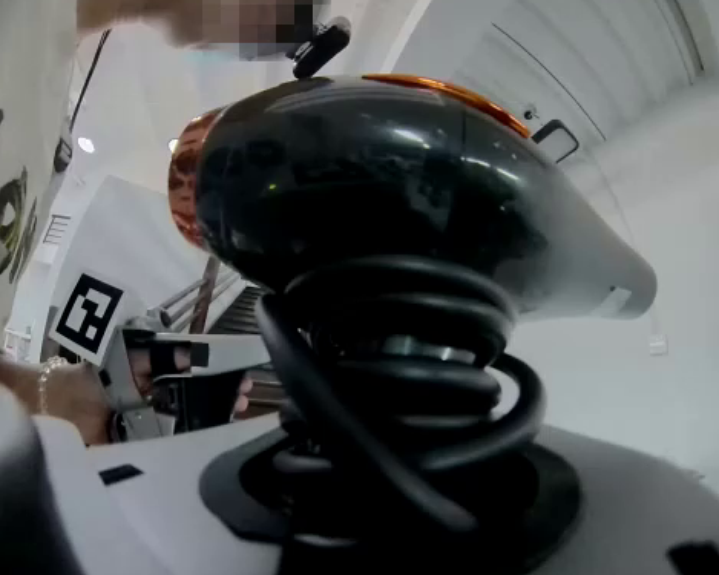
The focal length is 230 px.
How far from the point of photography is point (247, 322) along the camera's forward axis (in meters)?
3.899

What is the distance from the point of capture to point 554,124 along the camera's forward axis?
676mm

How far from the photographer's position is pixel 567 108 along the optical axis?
787 mm

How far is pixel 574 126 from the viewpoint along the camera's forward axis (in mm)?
866

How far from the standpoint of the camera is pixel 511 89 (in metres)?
0.847

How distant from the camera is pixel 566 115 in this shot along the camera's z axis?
830 millimetres
